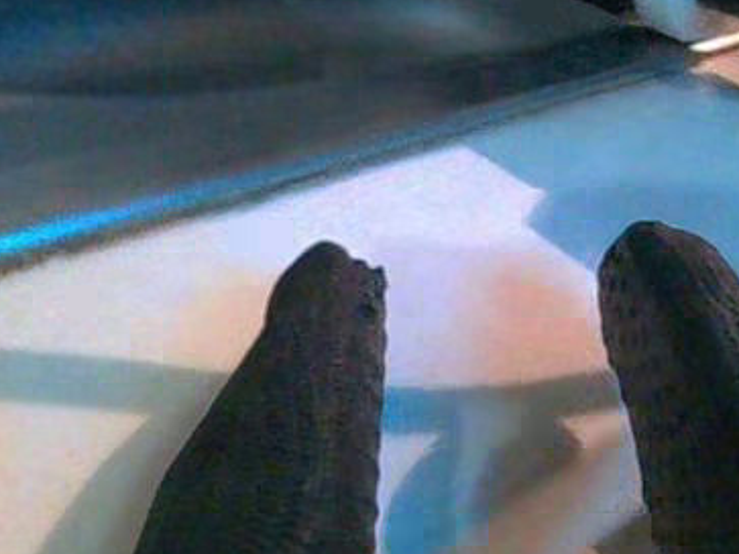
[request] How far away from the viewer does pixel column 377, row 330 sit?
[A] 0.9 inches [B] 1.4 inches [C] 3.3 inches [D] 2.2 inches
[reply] C
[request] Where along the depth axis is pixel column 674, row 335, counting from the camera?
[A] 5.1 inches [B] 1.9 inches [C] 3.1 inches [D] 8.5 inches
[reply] C
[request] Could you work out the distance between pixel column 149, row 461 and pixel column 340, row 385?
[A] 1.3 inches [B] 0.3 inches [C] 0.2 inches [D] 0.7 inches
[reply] A
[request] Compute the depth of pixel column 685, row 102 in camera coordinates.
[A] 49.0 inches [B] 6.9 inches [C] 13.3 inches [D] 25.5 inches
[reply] B
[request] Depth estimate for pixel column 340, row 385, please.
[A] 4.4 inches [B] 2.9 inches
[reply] B
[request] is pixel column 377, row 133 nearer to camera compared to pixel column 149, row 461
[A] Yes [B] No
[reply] B
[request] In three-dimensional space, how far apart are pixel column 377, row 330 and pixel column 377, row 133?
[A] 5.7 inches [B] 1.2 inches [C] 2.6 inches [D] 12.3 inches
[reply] C
